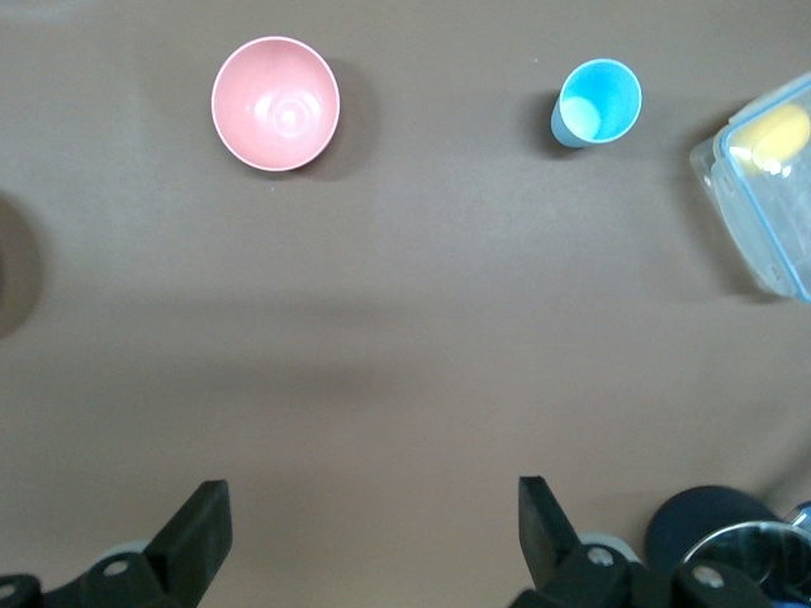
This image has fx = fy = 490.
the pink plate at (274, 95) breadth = 13.4 centimetres
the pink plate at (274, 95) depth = 54.8 centimetres
